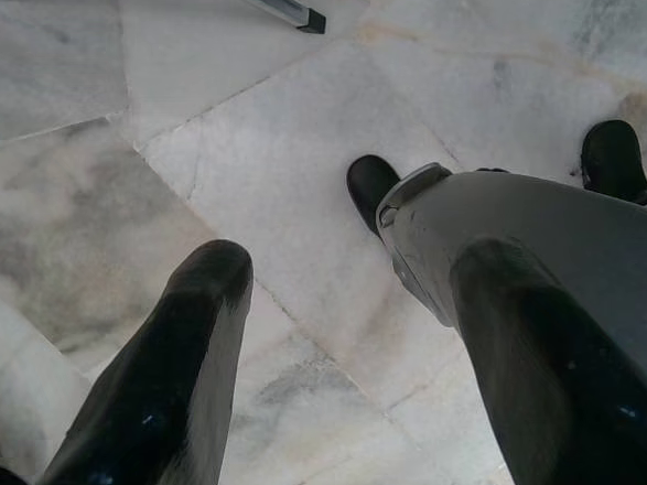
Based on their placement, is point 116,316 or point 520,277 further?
point 116,316

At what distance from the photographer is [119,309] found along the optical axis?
61.7 cm

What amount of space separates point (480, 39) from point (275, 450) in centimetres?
64.0

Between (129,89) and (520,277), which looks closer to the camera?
(520,277)

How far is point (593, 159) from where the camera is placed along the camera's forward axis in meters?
0.575

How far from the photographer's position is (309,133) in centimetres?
57.9

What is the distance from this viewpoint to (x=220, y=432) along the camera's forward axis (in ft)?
0.257

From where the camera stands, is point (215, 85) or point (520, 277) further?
point (215, 85)

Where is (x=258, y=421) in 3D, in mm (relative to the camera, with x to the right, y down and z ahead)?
(-97, 265, 643)

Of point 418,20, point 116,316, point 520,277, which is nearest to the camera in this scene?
point 520,277

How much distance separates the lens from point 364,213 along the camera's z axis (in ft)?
1.911

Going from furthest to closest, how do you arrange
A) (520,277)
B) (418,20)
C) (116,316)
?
(116,316), (418,20), (520,277)

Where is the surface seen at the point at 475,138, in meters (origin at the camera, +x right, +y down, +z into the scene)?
(0.200, -0.138, 0.582)

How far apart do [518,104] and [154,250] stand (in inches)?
20.73

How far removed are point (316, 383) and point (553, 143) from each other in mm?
462

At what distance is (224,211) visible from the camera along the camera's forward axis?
0.595 m

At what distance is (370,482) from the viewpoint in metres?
0.658

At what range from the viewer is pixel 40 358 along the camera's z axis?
0.631 meters

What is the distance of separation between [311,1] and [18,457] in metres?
0.794

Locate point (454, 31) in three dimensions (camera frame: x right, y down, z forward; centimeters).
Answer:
(16.7, -26.9, 56.0)

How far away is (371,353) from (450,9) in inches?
18.41

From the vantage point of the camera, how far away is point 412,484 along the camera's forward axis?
25.93 inches

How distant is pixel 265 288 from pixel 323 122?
238 millimetres
